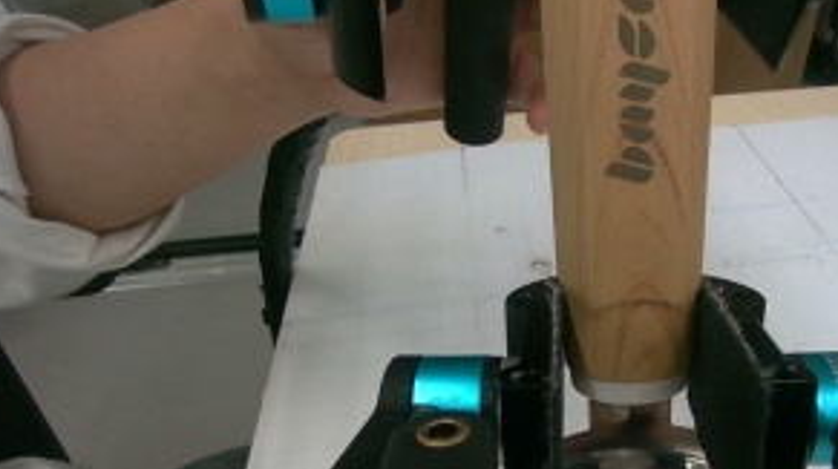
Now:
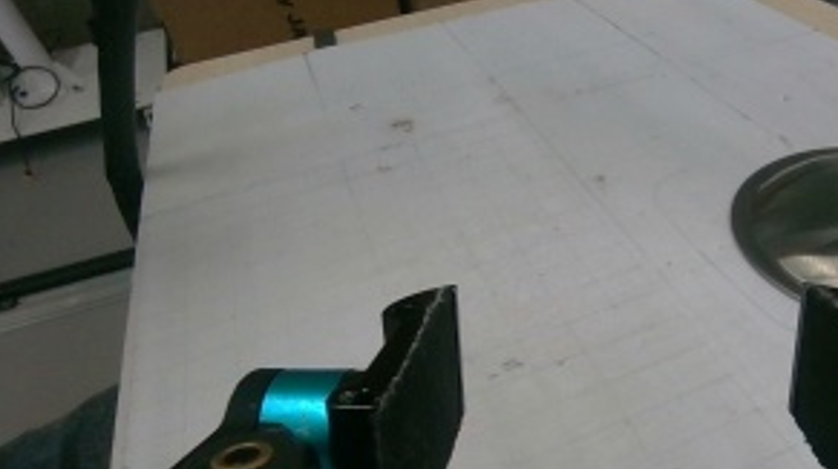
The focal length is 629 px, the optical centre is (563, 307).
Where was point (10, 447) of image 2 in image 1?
out of view
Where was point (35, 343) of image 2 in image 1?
[173, 306]
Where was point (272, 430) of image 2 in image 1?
on the gripper
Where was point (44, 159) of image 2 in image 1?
hidden
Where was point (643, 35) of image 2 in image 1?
[805, 198]
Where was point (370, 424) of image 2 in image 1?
on the gripper
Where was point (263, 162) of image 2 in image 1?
[402, 281]
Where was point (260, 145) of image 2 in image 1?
[403, 258]
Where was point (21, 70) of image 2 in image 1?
hidden
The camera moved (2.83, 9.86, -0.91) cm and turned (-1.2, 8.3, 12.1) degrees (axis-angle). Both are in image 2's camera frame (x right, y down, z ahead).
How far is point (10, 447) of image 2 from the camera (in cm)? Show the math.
In image 1: out of view, so can't triangulate
Depth ≈ 38.8 cm
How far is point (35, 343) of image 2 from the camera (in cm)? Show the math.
In image 1: (173, 306)
Lens distortion: small
Corrected for the turn = (173, 306) rotated by (1.2, -8.3, -12.1) degrees = (43, 393)
Disparity in y = 393 − 343 = 50 px
Pixels from centre = 393 − 307 = 86 px
Depth = (focal length × move down − pixels from centre × move ahead) / disparity = (629 × 9.86 − 86 × (-0.91)) / 50 = (6201.94 − (-78.26)) / 50 = 6280.2 / 50 = 125.6 cm
